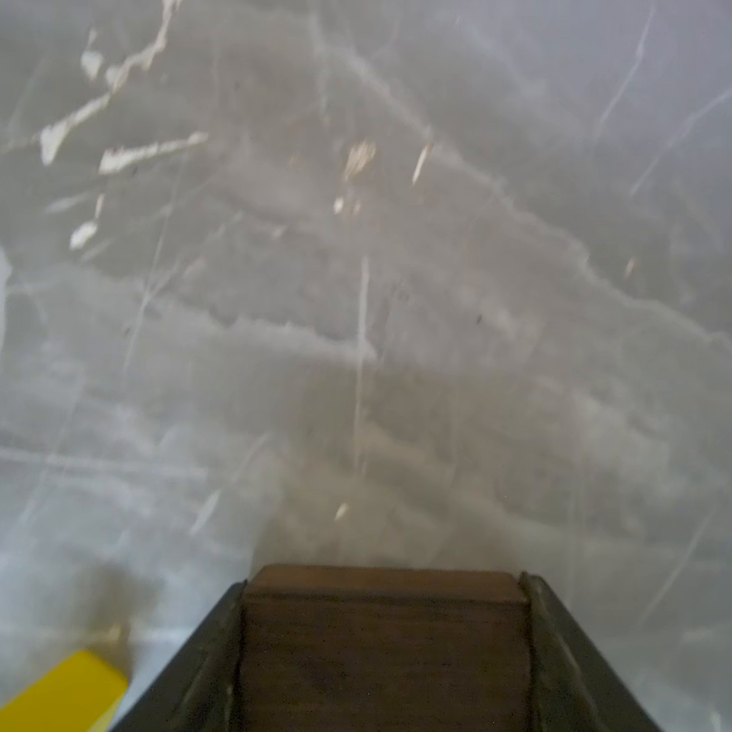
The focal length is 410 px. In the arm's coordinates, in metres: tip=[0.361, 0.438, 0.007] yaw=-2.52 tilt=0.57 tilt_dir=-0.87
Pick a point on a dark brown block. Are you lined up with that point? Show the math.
Dark brown block: at (384, 646)
Spot straight below the gripper: (379, 603)
Offset right in the picture ~ 0.001 m
Offset up in the picture ~ 0.000 m
Picture right, in the arm's axes = (cos(yaw), sin(yaw)) = (cos(-2.52), sin(-2.52)) = (-0.813, -0.582)
Picture up, in the arm's axes = (-sin(yaw), cos(yaw)) = (0.582, -0.813)
Move = offset right * picture right + offset up * picture up = 0.001 * (-0.813, -0.582) + 0.000 * (0.582, -0.813) = (-0.001, -0.001) m
Goal = tip + move = (0.361, 0.438) + (-0.001, -0.001) = (0.360, 0.437) m
Distance to move = sqrt((-0.001)**2 + (-0.001)**2) = 0.001 m
Lined up (within 0.02 m)? 0.001 < 0.02, so yes
